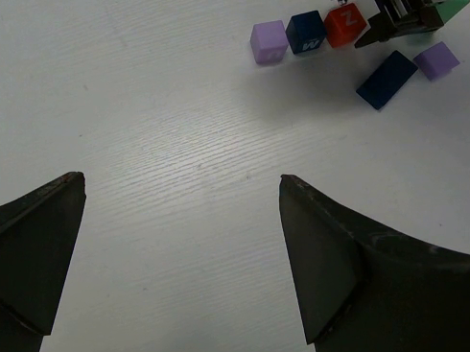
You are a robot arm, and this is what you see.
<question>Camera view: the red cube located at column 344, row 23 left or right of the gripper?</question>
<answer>Right</answer>
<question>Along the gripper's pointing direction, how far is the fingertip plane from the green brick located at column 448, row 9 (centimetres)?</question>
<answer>About 24.9 centimetres</answer>
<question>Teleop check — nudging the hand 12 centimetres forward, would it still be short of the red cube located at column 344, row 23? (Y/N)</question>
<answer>Y</answer>
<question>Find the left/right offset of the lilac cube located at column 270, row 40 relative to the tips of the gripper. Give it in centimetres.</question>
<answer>8.0 centimetres right</answer>
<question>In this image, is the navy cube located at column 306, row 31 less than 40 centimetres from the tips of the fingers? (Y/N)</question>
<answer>Y</answer>
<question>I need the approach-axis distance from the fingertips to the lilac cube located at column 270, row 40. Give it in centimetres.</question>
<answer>About 23.3 centimetres</answer>
